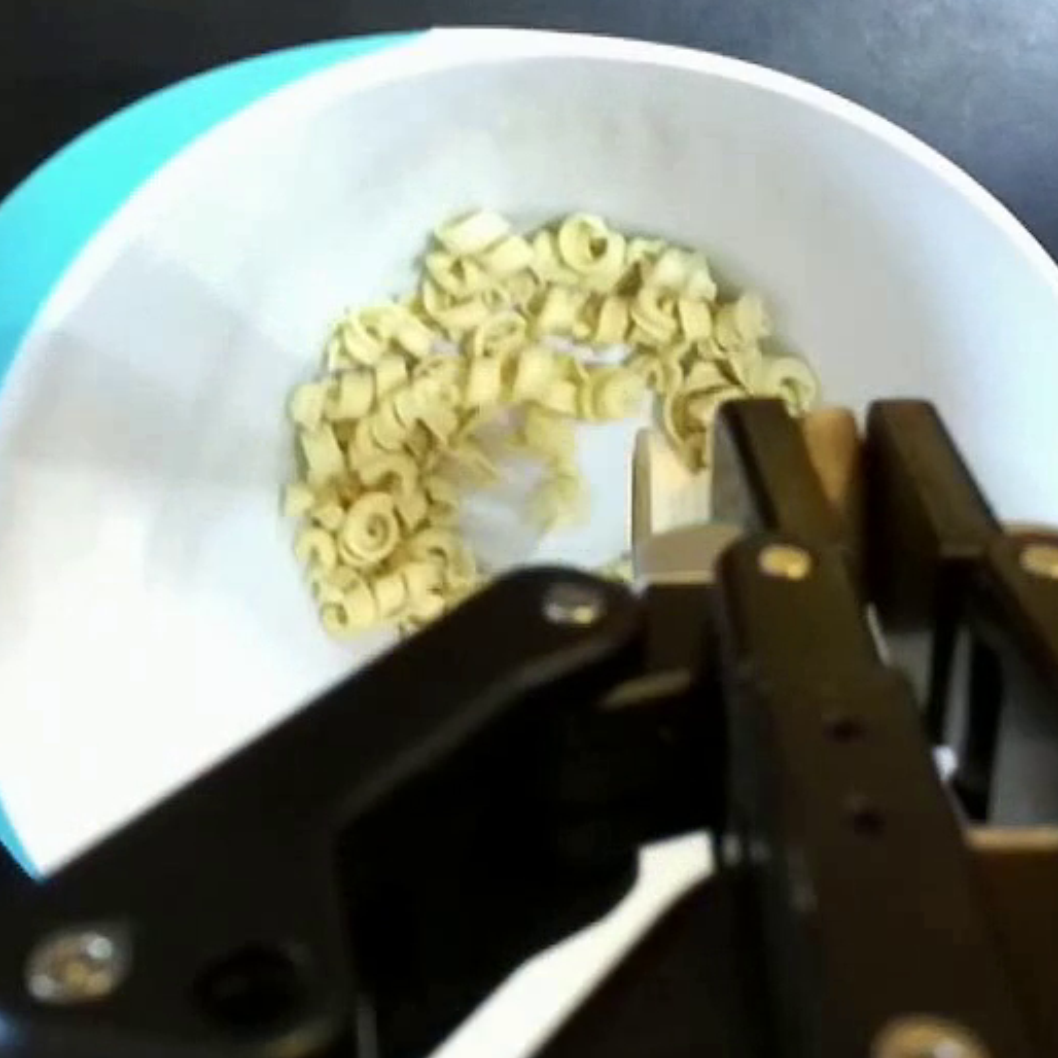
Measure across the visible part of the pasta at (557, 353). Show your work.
Real size ≈ 15.6 cm
Endpoints: (283, 508), (710, 268)
Size in the image = sqrt((710 - 283)^2 + (508 - 268)^2) = 490 px
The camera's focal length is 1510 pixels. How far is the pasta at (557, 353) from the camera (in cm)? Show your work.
Depth = focal length * real size / size in the image = 1510 * 15.6 / 490 = 48.1 cm
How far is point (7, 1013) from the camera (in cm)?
8.1
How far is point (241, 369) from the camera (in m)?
0.44
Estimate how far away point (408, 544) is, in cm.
50.0
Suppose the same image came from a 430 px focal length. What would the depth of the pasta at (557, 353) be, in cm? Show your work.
Depth = focal length * real size / size in the image = 430 * 15.6 / 490 = 13.7 cm
